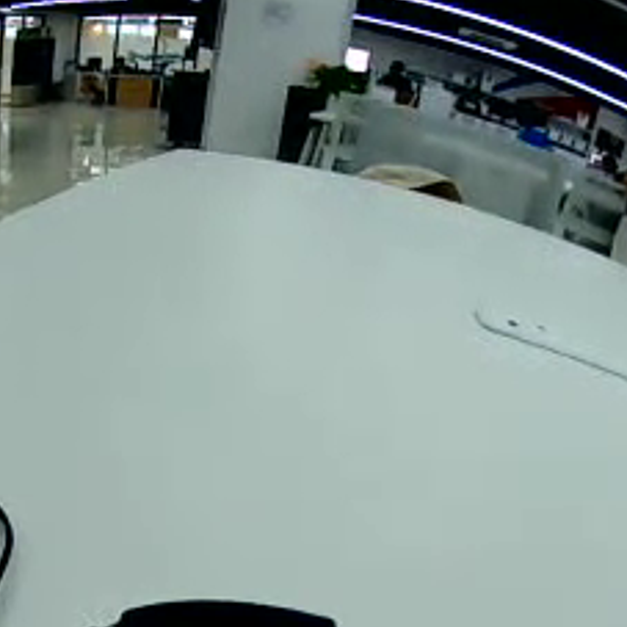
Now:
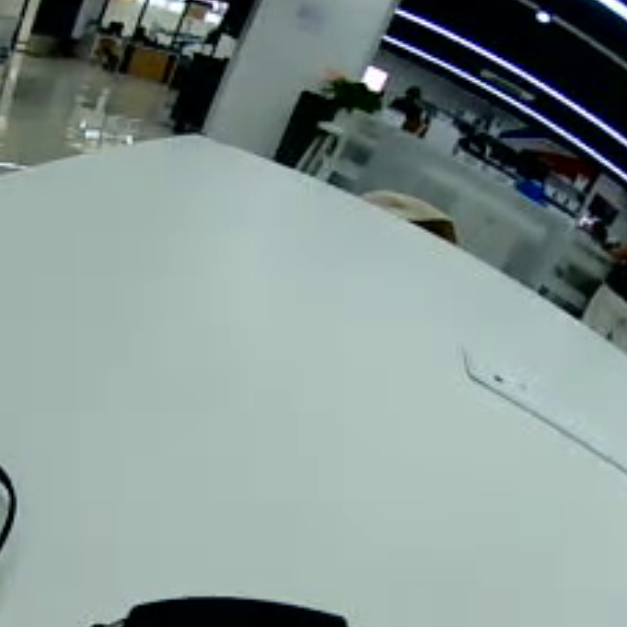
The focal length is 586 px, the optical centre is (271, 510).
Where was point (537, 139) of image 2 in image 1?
[530, 85]
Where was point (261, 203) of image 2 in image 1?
[252, 202]
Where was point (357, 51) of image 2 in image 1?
[332, 35]
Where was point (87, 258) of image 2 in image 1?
[75, 288]
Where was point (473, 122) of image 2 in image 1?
[464, 82]
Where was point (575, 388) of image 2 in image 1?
[602, 321]
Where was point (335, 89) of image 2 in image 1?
[319, 77]
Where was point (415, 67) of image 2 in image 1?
[394, 40]
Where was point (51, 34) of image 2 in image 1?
[32, 82]
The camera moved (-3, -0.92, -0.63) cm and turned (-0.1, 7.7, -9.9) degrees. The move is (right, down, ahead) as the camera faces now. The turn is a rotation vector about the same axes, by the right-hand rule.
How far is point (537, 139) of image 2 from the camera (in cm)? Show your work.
Match in image 1: (530, 85)
Lens distortion: too large to triangulate
Depth ≈ 482.7 cm
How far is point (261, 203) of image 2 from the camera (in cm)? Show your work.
Match in image 1: (252, 202)
Lens distortion: too large to triangulate
Depth ≈ 61.6 cm
